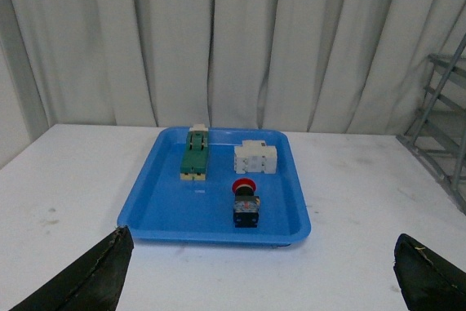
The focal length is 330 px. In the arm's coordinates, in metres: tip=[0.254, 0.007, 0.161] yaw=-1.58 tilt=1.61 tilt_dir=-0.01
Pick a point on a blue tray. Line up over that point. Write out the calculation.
Blue tray: at (162, 206)
Spot straight below the gripper: below the image
Offset right in the image: about -0.105 m
Offset up in the image: about 0.346 m
Image right, in the arm's axes = (cos(yaw), sin(yaw)) = (cos(-1.58), sin(-1.58)) = (-0.009, -1.000)
Image up, in the arm's axes = (-sin(yaw), cos(yaw)) = (1.000, -0.009)
Move = offset right * image right + offset up * image up = -0.105 * (-0.009, -1.000) + 0.346 * (1.000, -0.009) = (0.347, 0.102) m
Goal = tip + move = (0.254, 0.007) + (0.347, 0.102) = (0.601, 0.109) m
Length of the move = sqrt(0.347^2 + 0.102^2) = 0.362 m
Lined up before the move (within 0.02 m)? 0.362 >= 0.02, so no
